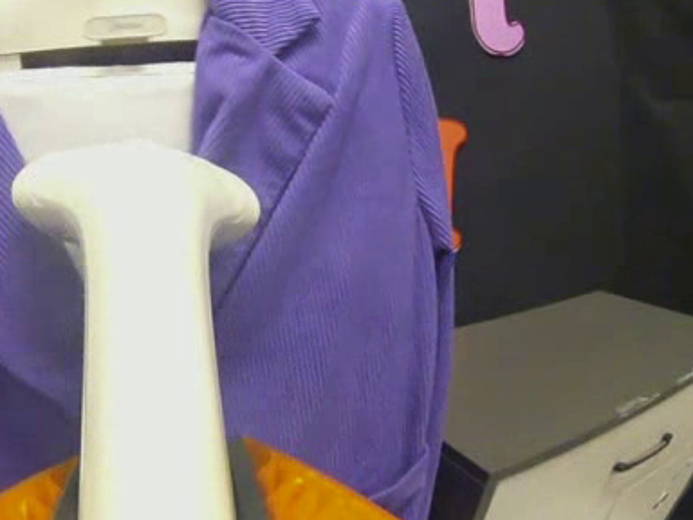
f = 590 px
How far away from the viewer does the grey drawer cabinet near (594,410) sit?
60.9 cm

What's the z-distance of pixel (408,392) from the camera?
42.6 cm

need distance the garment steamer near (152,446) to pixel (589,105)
171.7 cm

